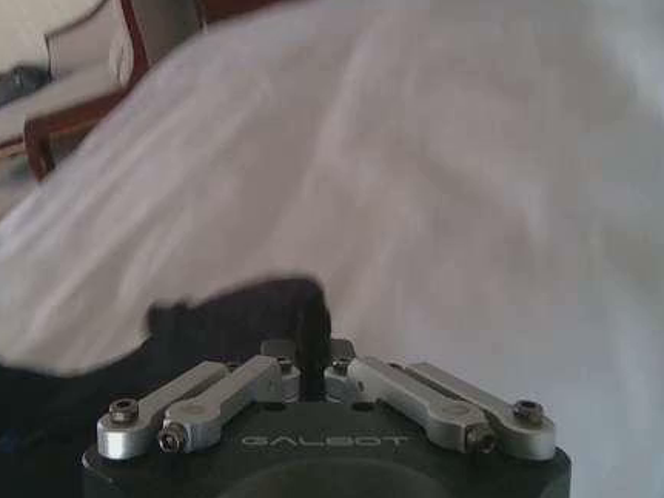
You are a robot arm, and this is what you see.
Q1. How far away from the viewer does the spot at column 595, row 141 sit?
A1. 42 centimeters

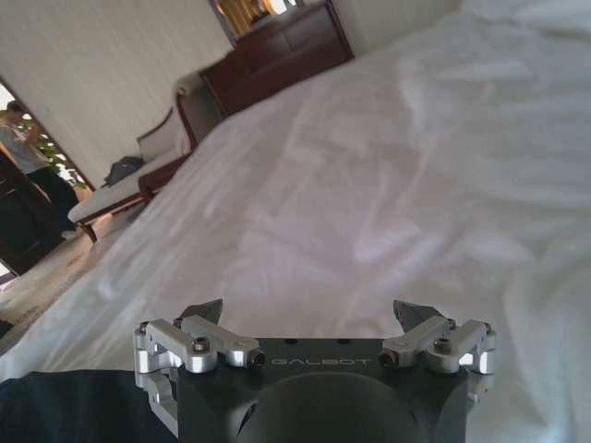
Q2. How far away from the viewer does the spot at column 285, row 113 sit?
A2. 106 centimeters

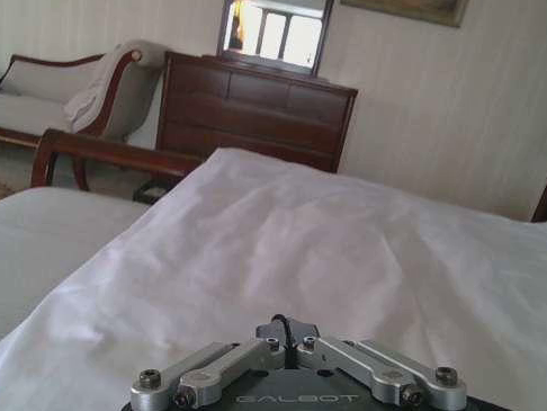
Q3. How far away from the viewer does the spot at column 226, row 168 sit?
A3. 108 centimeters

